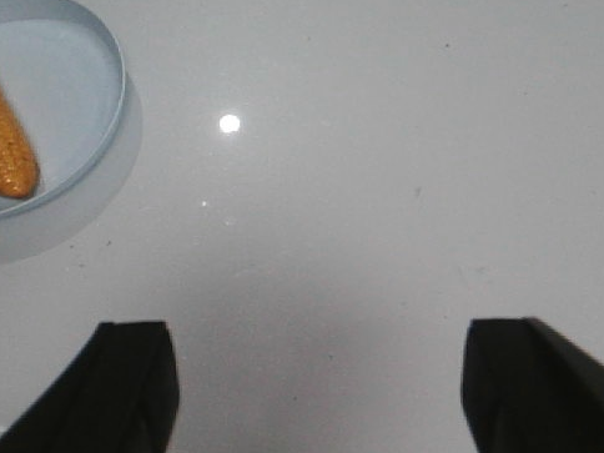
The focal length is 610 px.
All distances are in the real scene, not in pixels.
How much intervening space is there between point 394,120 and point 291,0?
12.8cm

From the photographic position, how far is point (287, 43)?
440 millimetres

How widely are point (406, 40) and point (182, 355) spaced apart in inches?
10.35

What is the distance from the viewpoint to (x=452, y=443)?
0.335m

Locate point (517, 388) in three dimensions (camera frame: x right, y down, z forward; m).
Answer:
(0.031, 0.023, 0.091)

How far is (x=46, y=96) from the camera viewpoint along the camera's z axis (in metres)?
0.433

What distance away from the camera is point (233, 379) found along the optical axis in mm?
354

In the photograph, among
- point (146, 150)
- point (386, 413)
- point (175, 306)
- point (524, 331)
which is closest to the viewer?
point (524, 331)

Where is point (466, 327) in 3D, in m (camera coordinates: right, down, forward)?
(0.094, 0.058, 0.356)

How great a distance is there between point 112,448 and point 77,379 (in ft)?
0.054

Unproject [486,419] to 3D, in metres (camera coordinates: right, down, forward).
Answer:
(0.029, 0.030, 0.098)

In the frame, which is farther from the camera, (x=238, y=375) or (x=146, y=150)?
(x=146, y=150)

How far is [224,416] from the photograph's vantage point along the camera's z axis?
1.137 feet

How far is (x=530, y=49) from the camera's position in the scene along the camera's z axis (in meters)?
0.428

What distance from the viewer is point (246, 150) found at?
0.408 meters

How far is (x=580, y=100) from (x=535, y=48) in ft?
0.163

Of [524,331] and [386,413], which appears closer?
[524,331]

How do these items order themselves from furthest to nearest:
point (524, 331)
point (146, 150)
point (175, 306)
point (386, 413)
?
point (146, 150), point (175, 306), point (386, 413), point (524, 331)

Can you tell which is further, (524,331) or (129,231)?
(129,231)

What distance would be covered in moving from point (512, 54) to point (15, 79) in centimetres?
35.2

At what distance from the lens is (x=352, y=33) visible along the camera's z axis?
0.440 metres

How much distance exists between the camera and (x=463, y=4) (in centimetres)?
44.5

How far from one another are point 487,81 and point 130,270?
0.877 ft
